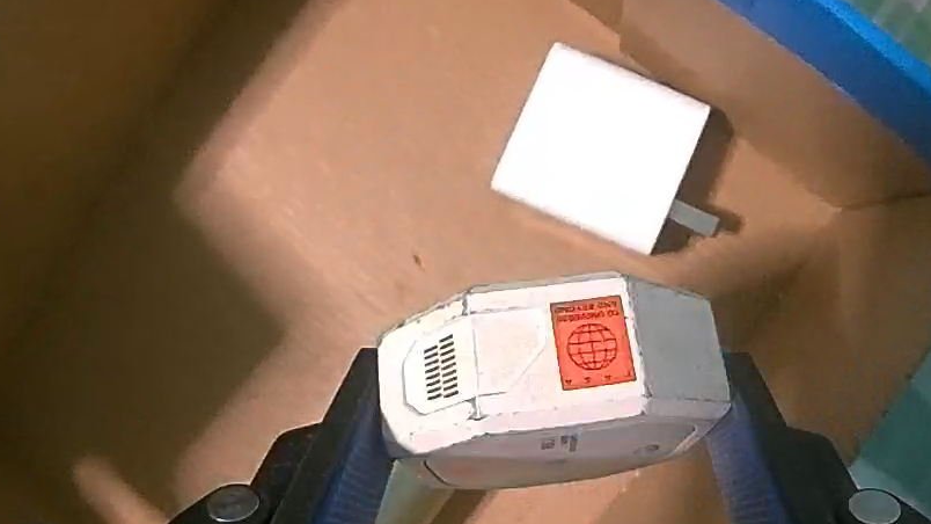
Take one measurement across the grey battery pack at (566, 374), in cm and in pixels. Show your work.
Real span ≈ 5.2 cm
Edge pixels: (389, 447), (712, 315)
Apparent span = √((712 − 389)² + (447 − 315)²) = 349 px
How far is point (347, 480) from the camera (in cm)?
8.4
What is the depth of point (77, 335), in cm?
23.3
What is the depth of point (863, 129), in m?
0.148
